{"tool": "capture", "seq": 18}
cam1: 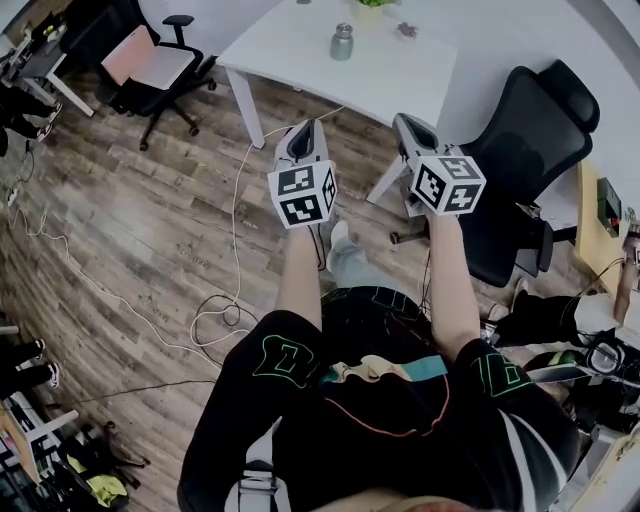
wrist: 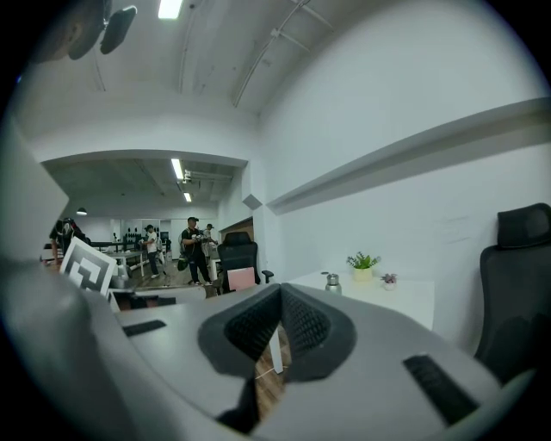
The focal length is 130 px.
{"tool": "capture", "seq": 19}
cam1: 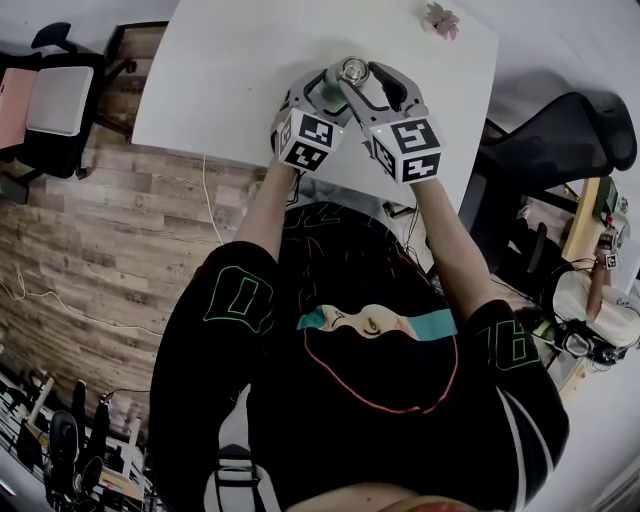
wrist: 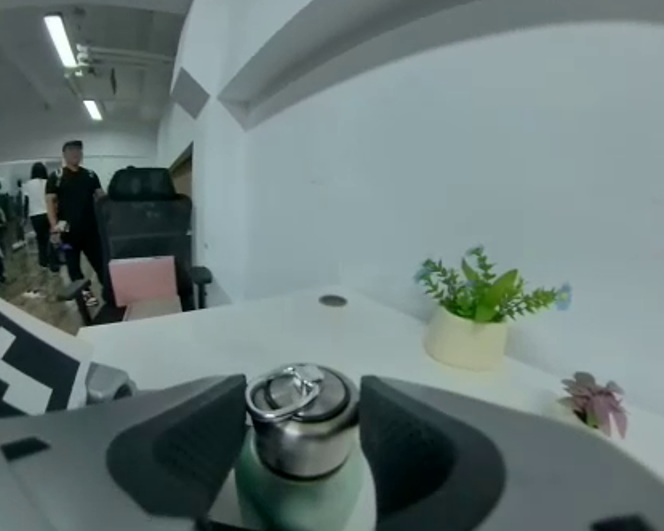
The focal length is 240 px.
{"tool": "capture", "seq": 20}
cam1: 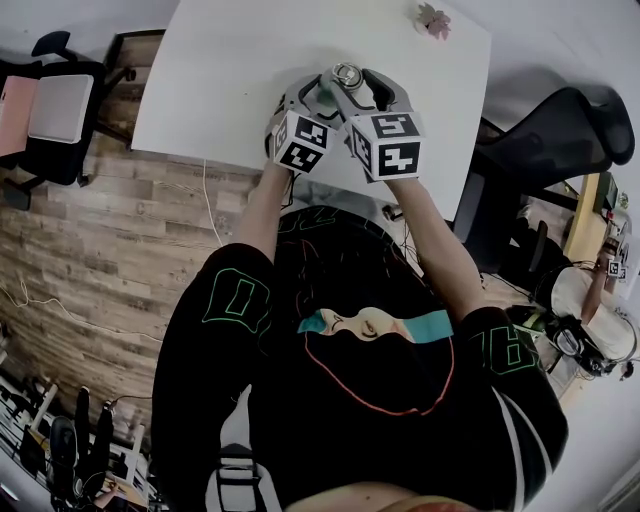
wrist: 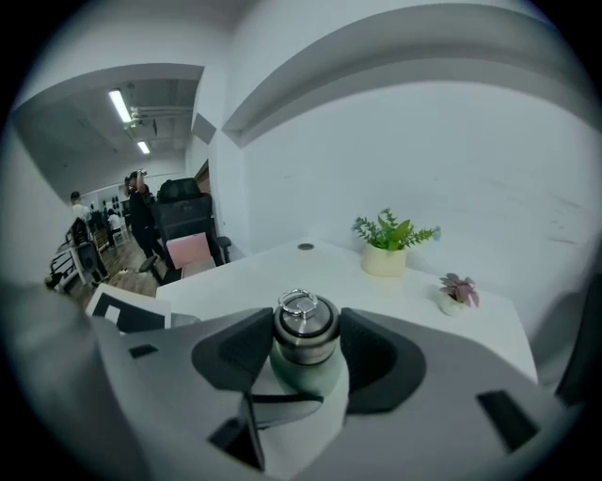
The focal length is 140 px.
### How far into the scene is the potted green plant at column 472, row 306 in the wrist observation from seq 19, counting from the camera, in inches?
The potted green plant at column 472, row 306 in the wrist observation from seq 19 sits about 13.5 in away.

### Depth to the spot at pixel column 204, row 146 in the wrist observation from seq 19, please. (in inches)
39.6 in or so.

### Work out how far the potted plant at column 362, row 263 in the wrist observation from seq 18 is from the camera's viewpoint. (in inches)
28.0 in or so.

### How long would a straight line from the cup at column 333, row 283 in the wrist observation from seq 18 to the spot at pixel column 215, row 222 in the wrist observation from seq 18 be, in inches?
I get 224.0 in.

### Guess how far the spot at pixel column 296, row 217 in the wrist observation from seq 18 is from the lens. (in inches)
Roughly 54.8 in from the viewpoint.

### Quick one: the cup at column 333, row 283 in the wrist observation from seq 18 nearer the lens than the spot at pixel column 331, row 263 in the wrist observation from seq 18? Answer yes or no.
yes

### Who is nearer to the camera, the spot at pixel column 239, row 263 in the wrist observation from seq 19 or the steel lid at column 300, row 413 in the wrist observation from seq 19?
The steel lid at column 300, row 413 in the wrist observation from seq 19, by the look of it.

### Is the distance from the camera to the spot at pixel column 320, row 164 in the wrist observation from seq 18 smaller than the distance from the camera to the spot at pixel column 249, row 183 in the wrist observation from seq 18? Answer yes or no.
yes

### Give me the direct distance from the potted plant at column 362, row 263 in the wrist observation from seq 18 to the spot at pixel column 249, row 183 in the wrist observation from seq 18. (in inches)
My estimate is 61.5 in.

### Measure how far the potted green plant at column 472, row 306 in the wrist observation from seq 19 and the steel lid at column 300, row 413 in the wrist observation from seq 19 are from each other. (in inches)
Somewhere around 13.3 in.

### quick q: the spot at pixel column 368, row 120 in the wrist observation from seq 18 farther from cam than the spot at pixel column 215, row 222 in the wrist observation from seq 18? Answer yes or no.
no

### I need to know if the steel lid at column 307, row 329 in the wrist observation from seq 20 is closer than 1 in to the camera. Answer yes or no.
no

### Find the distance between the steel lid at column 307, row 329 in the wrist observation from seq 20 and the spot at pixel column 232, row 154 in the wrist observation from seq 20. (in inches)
My estimate is 49.7 in.

